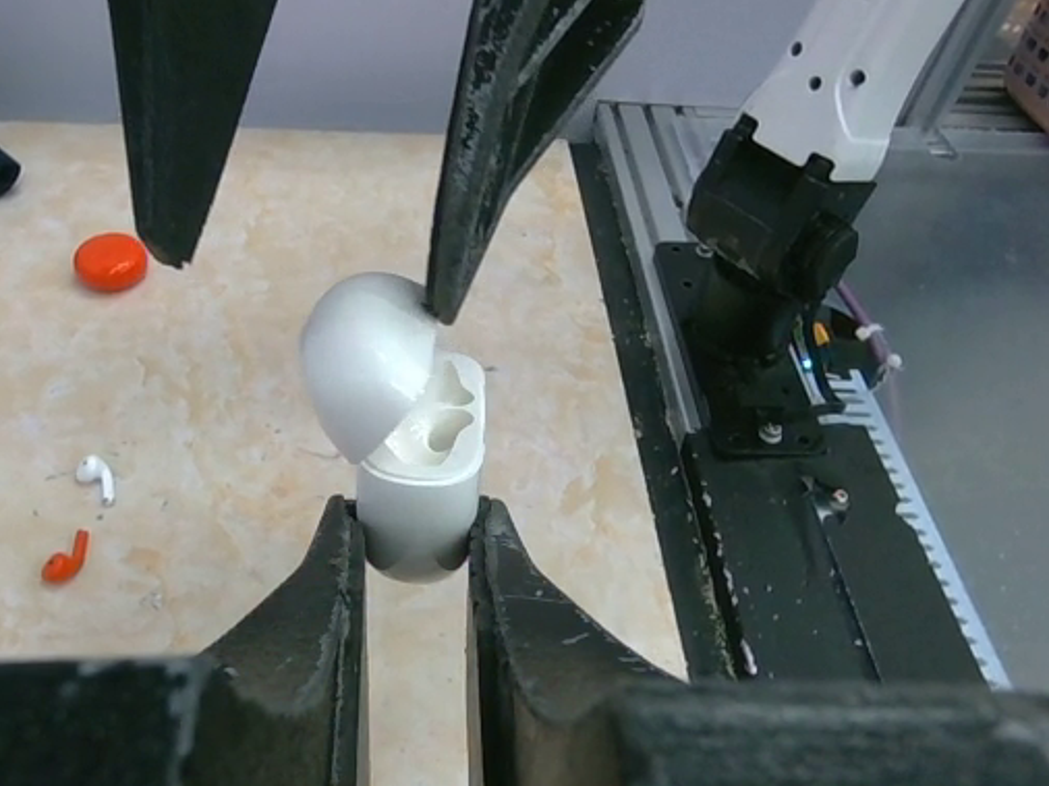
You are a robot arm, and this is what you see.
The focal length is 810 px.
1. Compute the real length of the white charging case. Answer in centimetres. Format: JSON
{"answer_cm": 5}
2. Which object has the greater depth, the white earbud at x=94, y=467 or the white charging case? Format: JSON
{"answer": "white earbud"}
